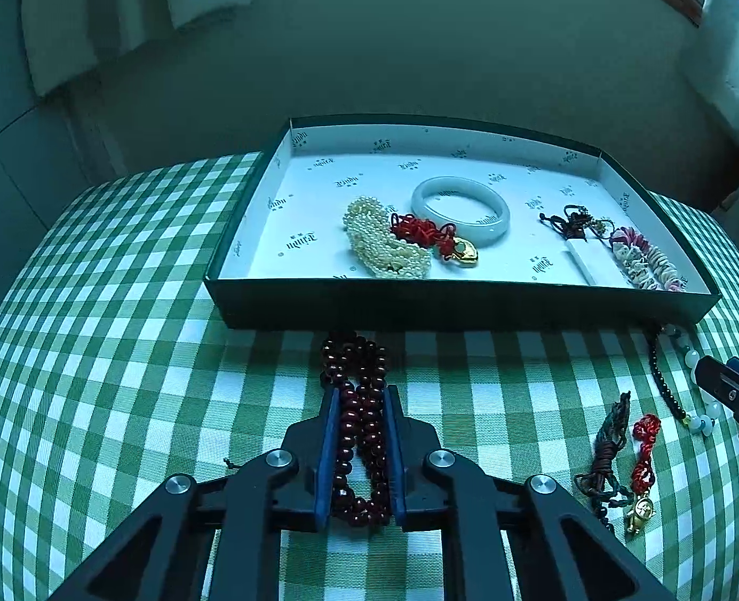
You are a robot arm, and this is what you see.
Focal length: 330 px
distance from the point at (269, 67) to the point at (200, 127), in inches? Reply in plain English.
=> Approximately 6.7 inches.
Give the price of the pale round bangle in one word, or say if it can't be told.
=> Unknown
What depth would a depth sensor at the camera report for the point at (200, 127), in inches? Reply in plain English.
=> Approximately 18.7 inches.
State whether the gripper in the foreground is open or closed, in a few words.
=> Mostly closed, around beads
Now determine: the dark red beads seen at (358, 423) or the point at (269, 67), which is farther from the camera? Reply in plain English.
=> That's the point at (269, 67).
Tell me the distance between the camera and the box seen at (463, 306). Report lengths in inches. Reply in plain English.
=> Depth: 5.4 inches.
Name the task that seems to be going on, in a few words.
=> Sorting jewelry into a box
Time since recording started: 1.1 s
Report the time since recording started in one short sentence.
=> The time since recording started is 1.1 s.
